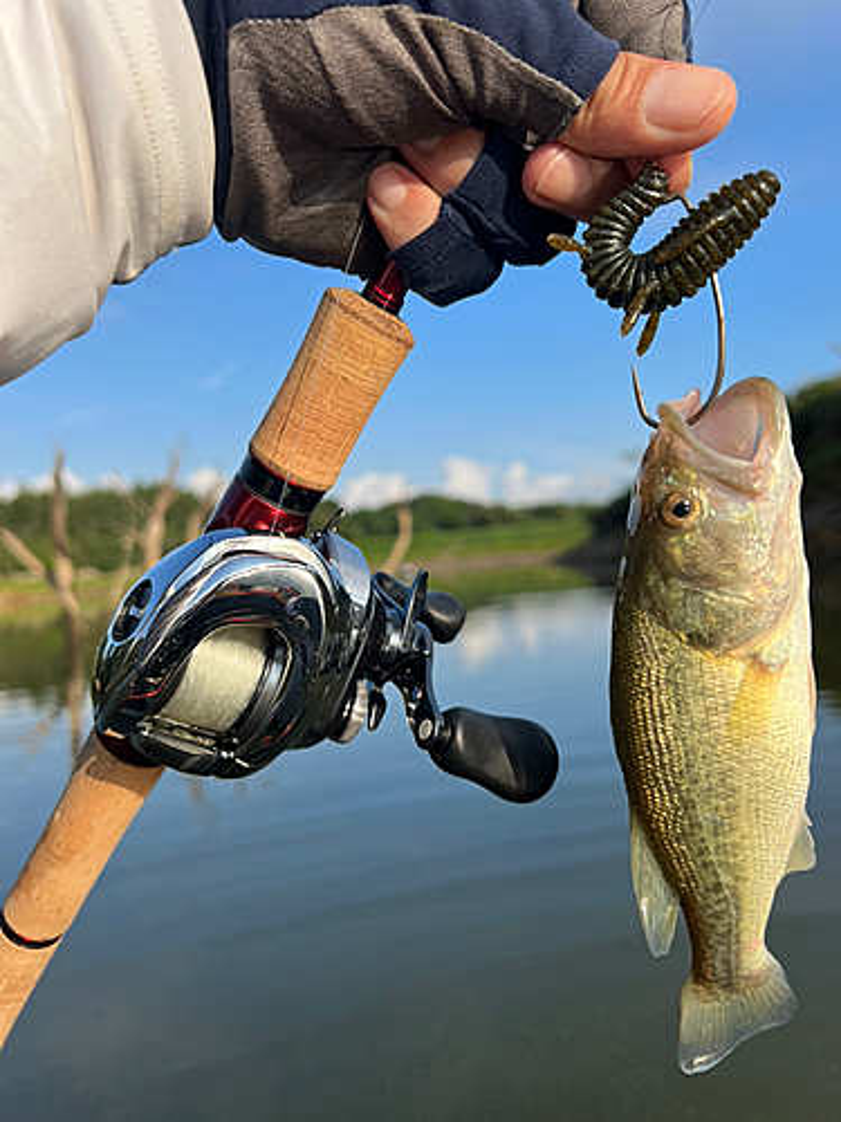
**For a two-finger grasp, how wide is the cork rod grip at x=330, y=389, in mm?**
23

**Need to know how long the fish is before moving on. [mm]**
173

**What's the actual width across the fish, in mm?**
52

